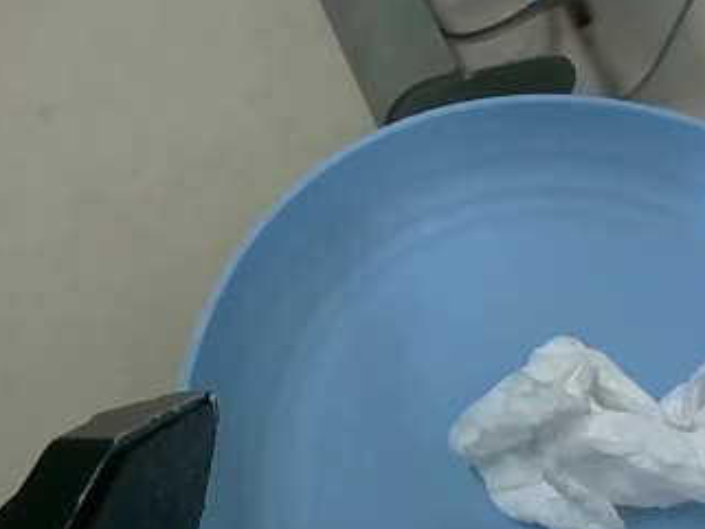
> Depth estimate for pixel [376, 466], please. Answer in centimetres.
17.8 centimetres
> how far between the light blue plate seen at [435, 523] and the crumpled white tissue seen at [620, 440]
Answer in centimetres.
4.1 centimetres
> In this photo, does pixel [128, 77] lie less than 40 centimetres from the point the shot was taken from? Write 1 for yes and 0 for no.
1
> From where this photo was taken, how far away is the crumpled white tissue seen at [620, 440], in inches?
6.3 inches
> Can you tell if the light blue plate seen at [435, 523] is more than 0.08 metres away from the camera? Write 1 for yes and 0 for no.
1
